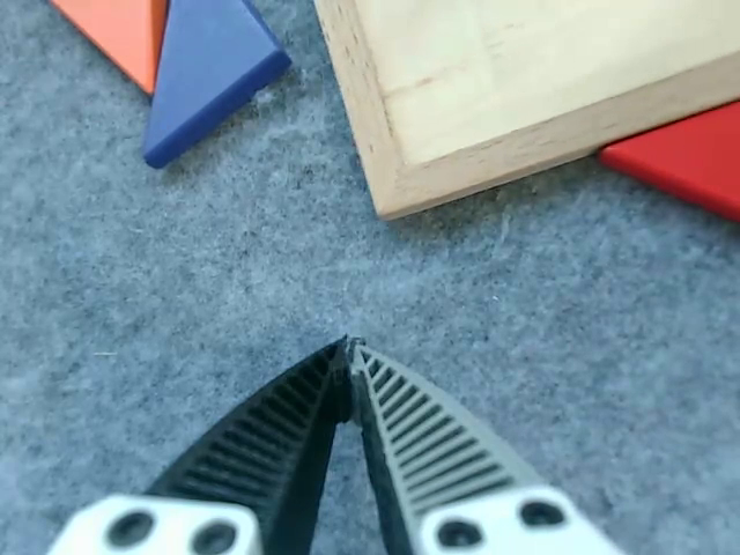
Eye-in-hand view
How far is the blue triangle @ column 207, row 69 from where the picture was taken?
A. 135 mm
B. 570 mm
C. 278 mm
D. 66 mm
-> A
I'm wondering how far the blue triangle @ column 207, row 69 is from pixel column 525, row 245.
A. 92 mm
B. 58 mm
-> A
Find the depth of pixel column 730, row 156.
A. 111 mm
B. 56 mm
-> A
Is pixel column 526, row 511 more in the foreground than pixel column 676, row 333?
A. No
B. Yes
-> B
